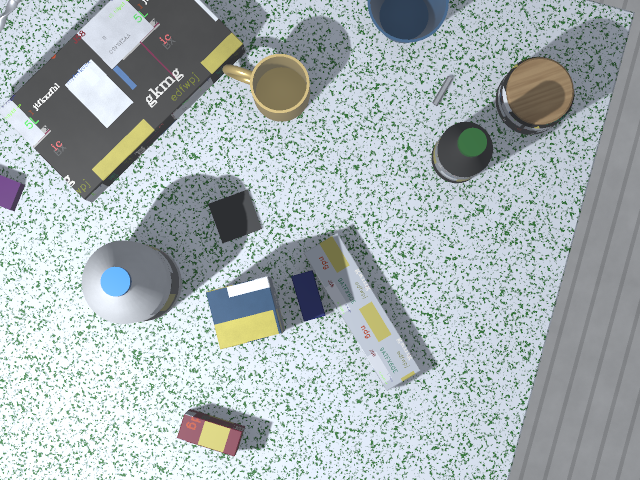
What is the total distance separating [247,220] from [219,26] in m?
0.231

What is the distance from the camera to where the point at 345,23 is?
2.197m

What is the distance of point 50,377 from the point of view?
7.168 ft

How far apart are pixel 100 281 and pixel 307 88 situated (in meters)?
0.365

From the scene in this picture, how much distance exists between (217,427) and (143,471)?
0.139 m

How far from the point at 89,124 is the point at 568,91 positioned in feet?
1.775

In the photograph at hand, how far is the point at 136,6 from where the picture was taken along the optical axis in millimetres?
2119

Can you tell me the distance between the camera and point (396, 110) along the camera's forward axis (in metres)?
2.194

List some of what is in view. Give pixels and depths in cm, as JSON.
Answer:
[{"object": "block", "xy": [308, 295], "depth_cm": 216.3}, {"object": "bottle", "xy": [131, 282], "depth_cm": 189.0}]

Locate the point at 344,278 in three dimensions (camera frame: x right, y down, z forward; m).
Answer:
(0.028, 0.044, 2.148)

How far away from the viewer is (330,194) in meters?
2.191

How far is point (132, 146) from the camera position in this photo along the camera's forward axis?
2.114 metres

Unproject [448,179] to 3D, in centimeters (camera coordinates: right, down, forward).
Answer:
(14.9, -7.0, 215.9)

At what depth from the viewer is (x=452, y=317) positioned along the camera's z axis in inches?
86.09

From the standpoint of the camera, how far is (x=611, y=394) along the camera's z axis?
3.109 meters
